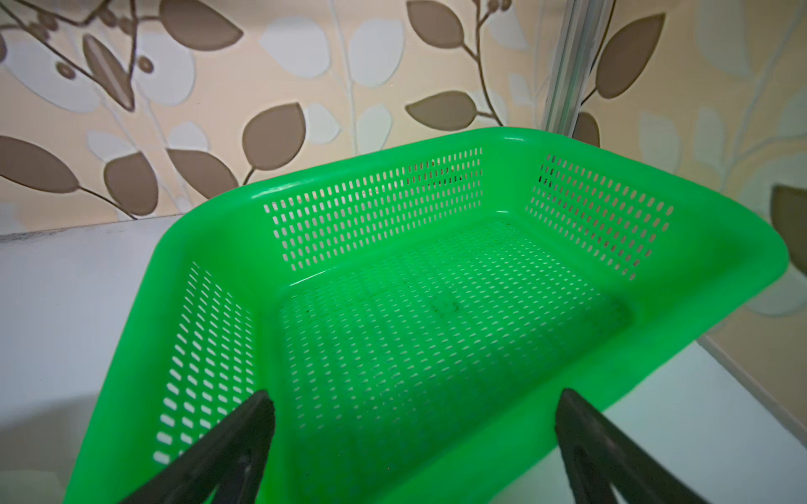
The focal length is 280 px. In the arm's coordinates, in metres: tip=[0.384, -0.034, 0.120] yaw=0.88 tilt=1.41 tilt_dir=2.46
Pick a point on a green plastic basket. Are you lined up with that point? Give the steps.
Green plastic basket: pixel (413, 286)
Where the gripper would land if it went straight down: below the image
Offset right in the image: about -0.004 m
Offset up in the image: about 0.160 m
Image right, in the arm's axes = (cos(yaw), sin(yaw)) = (cos(0.88), sin(0.88)) = (0.637, 0.771)
Image up, in the arm's axes = (-sin(yaw), cos(yaw)) = (-0.771, 0.637)
Move = offset right * image right + offset up * image up = -0.004 * (0.637, 0.771) + 0.160 * (-0.771, 0.637) = (-0.126, 0.099) m
Target = tip + move = (0.384, -0.034) + (-0.126, 0.099) = (0.258, 0.065) m
Distance to move = sqrt((-0.126)^2 + 0.099^2) = 0.160 m
Lined up (within 0.02 m)? 0.160 >= 0.02, so no
